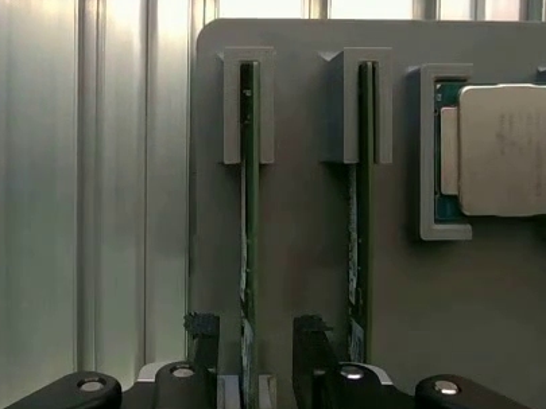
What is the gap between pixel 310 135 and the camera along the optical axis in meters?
0.184

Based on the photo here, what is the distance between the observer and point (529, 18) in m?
0.201

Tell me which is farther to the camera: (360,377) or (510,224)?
(510,224)

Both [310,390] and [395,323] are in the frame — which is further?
[395,323]

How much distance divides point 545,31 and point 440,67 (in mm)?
47

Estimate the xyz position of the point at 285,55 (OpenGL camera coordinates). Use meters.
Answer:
(0.004, 0.052, -0.181)

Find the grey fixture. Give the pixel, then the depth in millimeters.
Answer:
(305, 240), 186 millimeters

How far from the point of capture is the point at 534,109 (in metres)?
0.176

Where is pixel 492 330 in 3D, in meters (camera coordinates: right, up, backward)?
(0.078, -0.044, -0.197)

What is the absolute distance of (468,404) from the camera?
0.098 meters

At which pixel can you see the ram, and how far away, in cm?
(247, 240), 17.0 cm

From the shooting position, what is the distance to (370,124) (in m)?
0.158

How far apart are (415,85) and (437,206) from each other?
0.134 feet

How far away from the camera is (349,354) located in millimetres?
187

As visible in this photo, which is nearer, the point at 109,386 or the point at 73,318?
the point at 109,386

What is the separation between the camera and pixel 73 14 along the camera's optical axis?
18.0cm

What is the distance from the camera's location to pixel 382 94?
0.529 ft

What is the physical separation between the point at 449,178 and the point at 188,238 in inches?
3.61

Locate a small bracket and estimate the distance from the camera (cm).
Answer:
[229, 113], 16.0 cm
